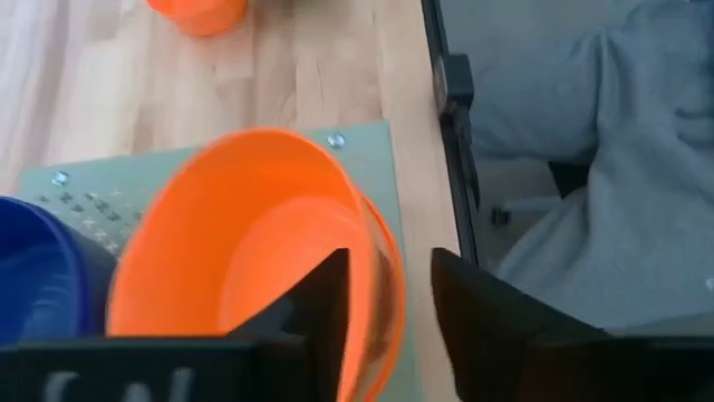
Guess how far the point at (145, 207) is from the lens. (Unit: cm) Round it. 21 centimeters.
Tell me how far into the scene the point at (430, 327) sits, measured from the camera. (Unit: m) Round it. 0.31 meters.
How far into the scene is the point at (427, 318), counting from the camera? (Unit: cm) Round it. 32 centimeters.
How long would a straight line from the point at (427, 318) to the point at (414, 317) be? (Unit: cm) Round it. 1 centimeter.
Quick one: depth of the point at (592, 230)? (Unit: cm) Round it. 51 centimeters.
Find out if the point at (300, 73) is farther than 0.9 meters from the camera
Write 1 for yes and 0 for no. 0
